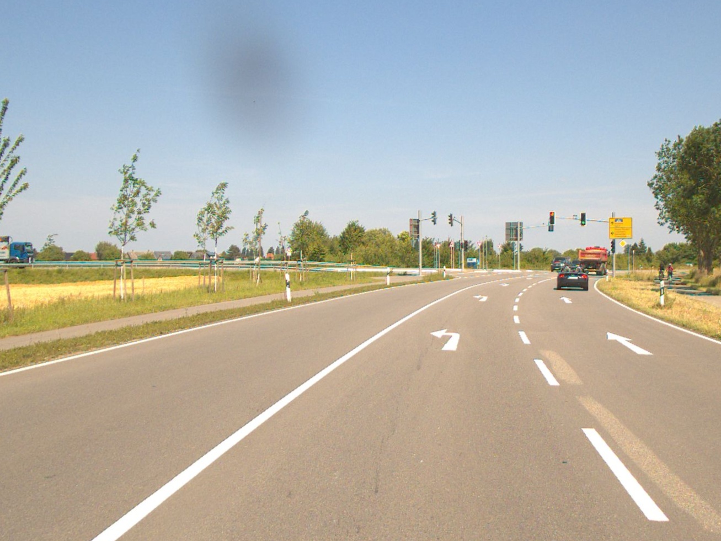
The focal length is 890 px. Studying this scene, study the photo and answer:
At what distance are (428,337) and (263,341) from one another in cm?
343

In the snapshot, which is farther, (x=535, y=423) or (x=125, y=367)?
(x=125, y=367)

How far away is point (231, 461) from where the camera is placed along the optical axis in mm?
6891

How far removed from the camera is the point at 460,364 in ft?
43.9

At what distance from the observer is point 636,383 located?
11338mm

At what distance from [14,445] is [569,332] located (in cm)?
1442

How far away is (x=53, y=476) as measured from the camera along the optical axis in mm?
6421

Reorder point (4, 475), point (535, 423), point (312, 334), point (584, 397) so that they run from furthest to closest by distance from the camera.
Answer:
point (312, 334), point (584, 397), point (535, 423), point (4, 475)

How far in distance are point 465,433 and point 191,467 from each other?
8.33 feet

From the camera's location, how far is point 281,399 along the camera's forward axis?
32.0 ft

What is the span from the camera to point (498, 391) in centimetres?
1066

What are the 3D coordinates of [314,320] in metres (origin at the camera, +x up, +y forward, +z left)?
(-1.21, 22.89, 1.17)

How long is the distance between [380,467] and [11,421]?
399cm

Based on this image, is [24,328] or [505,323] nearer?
[505,323]

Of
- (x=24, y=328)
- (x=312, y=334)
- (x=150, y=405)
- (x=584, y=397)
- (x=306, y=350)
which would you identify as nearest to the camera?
(x=150, y=405)

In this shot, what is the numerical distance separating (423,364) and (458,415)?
15.2 ft

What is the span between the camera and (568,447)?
7.38 meters

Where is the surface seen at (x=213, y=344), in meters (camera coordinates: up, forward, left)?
(-1.26, 16.20, 2.64)

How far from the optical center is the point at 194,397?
10001 mm

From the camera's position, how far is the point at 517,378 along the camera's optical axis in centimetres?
1185

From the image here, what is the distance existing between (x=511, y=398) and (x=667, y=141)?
7259 cm

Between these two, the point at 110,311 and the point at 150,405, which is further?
the point at 110,311

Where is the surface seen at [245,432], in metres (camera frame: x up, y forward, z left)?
(-1.37, 8.02, 1.02)
